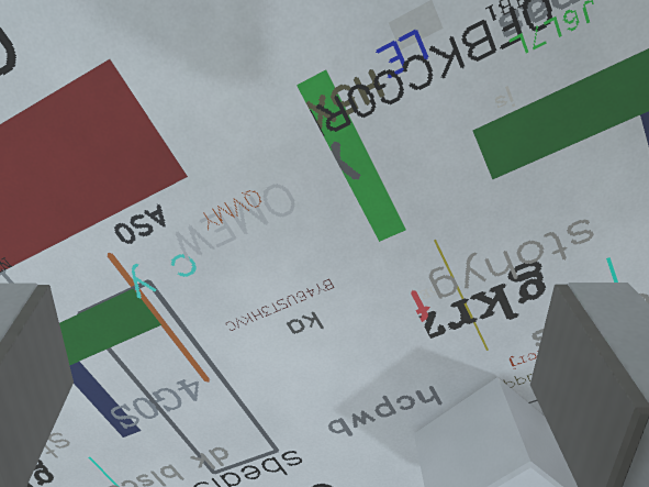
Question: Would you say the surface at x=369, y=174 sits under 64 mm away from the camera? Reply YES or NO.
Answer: NO

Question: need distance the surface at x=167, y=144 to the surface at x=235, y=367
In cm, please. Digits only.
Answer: 7.4

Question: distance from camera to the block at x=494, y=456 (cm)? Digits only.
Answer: 17.2

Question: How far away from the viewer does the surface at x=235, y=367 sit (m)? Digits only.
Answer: 0.188

